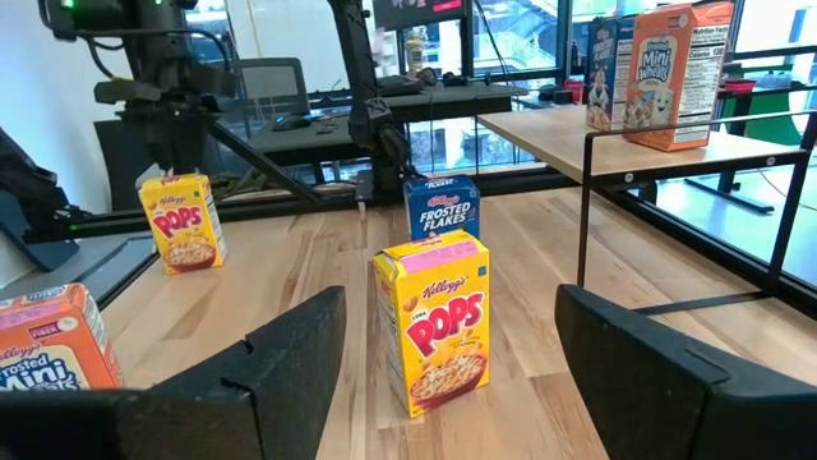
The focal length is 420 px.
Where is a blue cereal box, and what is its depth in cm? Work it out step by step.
Pixel: (441, 198)
Opposite edges: (406, 209), (478, 205)
Span in pixels = √((478 − 406)² + (209 − 205)²) = 72 px
Actual span ≈ 7.6 cm
Depth = focal length × actual span ÷ span in pixels = 420 × 7.6 ÷ 72 = 44.3 cm
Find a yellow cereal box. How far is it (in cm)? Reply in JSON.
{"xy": [432, 270], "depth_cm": 27.1}
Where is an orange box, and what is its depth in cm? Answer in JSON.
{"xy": [58, 357], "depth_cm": 25.9}
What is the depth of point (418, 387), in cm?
29.9
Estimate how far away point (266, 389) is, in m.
0.063
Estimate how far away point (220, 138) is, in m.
0.678
